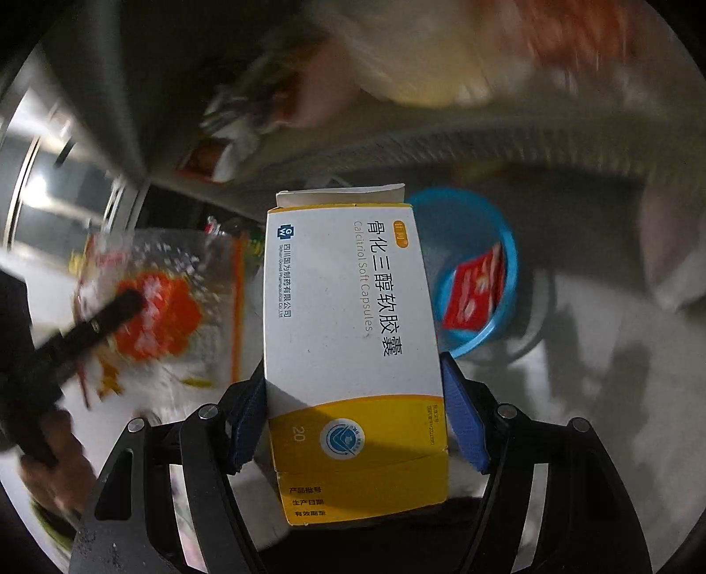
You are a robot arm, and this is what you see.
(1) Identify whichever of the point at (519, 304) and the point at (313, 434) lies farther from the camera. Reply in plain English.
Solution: Between the point at (519, 304) and the point at (313, 434), the object deeper in the scene is the point at (519, 304).
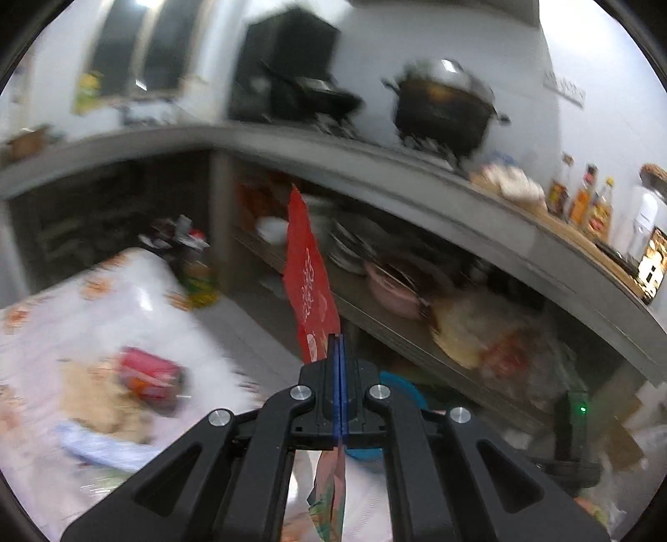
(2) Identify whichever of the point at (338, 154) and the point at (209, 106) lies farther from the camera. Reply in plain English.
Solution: Between the point at (338, 154) and the point at (209, 106), the object deeper in the scene is the point at (209, 106).
